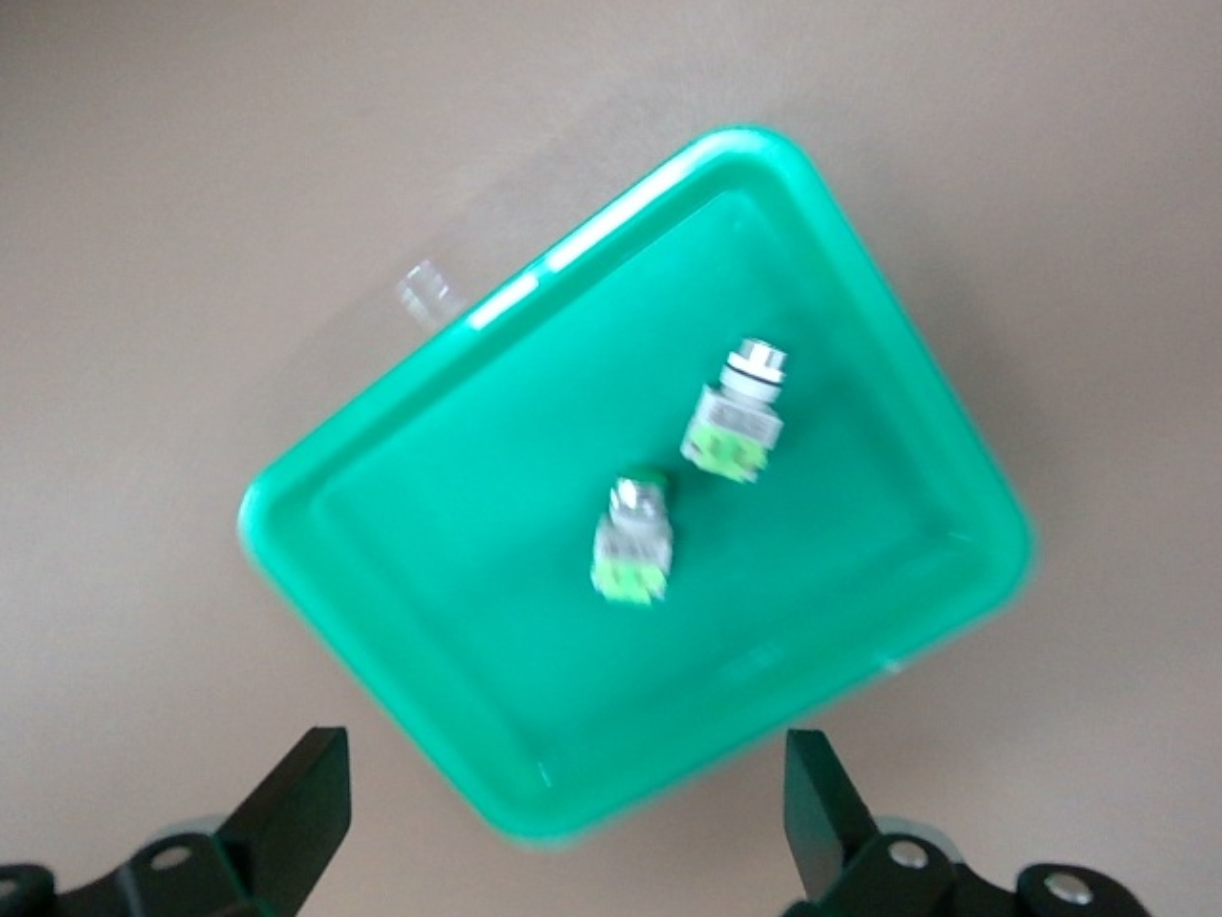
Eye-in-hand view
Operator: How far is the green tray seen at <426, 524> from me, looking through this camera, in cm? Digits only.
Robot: 40.6
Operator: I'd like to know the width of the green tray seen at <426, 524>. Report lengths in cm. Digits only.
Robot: 32.2
